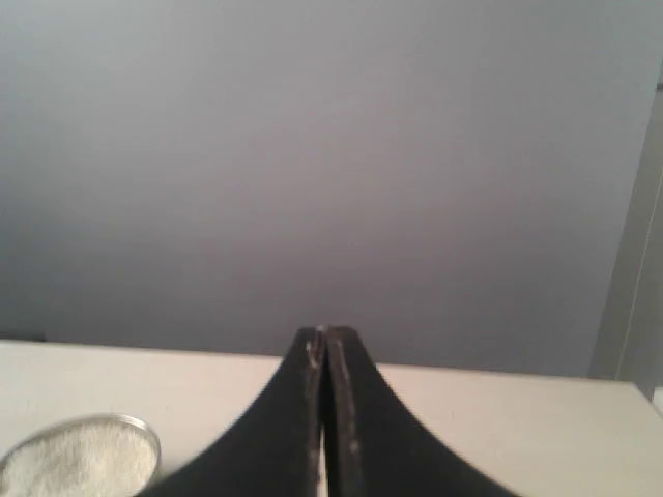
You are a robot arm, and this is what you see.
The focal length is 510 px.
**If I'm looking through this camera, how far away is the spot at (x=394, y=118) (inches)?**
I'd say 34.1 in.

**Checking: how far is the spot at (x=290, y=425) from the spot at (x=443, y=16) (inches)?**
Best guess: 33.3 in.

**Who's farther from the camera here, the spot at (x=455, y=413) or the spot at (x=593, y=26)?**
The spot at (x=593, y=26), by depth.

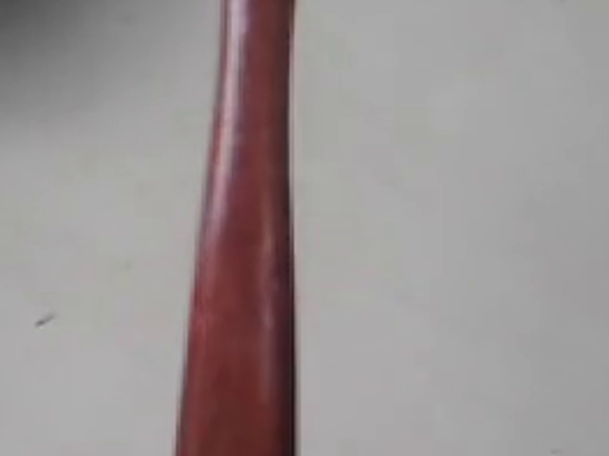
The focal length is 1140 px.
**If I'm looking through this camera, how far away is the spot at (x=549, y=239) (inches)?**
I'd say 14.3 in.

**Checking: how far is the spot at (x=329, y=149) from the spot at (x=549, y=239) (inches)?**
Best guess: 3.0 in.

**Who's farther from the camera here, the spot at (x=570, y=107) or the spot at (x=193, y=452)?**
The spot at (x=570, y=107), by depth.

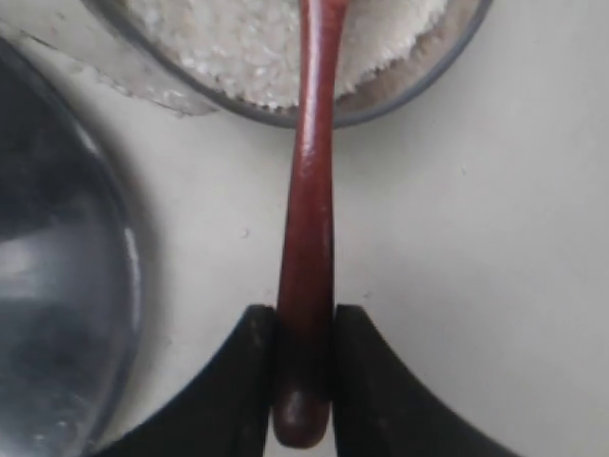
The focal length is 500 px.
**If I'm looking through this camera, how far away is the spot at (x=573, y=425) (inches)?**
I'd say 15.6 in.

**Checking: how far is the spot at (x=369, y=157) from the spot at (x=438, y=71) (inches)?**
Best guess: 3.2 in.

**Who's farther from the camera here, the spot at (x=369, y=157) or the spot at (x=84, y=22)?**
The spot at (x=369, y=157), by depth.

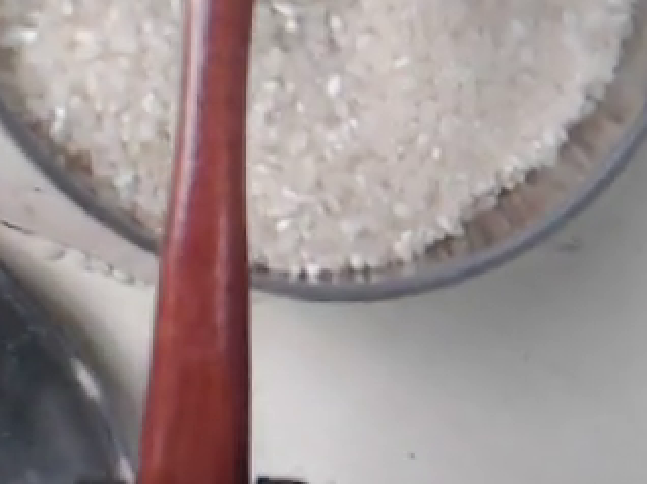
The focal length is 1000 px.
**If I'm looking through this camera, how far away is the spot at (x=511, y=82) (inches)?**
I'd say 7.4 in.

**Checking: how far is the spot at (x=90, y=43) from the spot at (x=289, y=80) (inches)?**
Best guess: 1.4 in.

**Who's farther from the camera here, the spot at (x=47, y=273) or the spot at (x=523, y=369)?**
The spot at (x=523, y=369), by depth.

